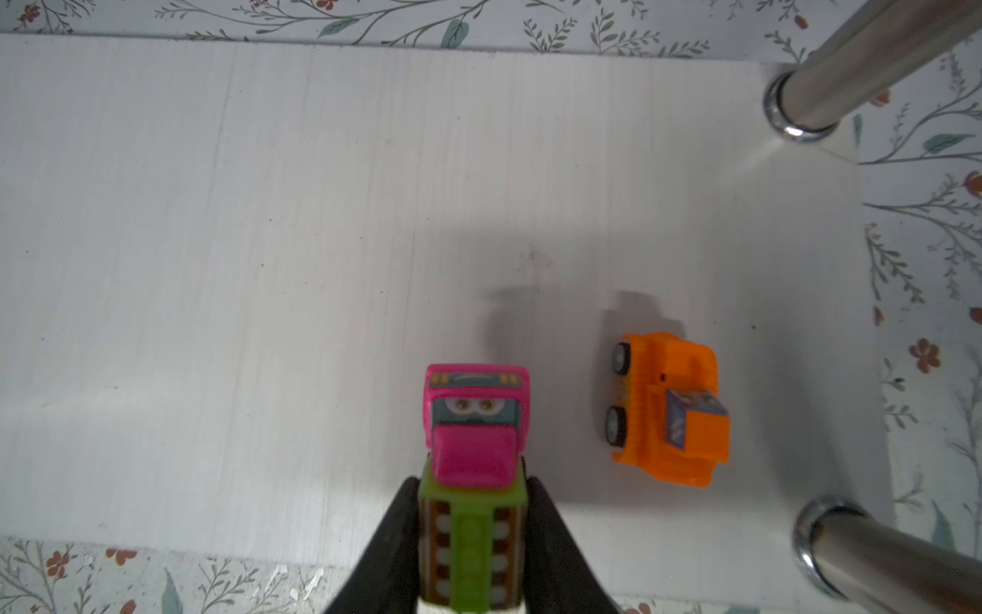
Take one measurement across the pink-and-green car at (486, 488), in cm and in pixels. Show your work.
Physical span: about 2.4 cm
Opposite edges: (419, 487), (526, 489)
Span in pixels = sqrt((526 - 419)^2 + (489 - 487)^2) = 107 px
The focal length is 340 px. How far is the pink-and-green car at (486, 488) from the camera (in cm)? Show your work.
Distance = focal length * physical span / span in pixels = 340 * 2.4 / 107 = 7.6 cm
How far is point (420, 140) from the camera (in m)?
0.15
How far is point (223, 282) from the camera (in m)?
0.14
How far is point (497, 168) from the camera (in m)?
0.14
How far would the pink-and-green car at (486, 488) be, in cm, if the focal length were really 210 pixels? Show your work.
Distance = focal length * physical span / span in pixels = 210 * 2.4 / 107 = 4.7 cm
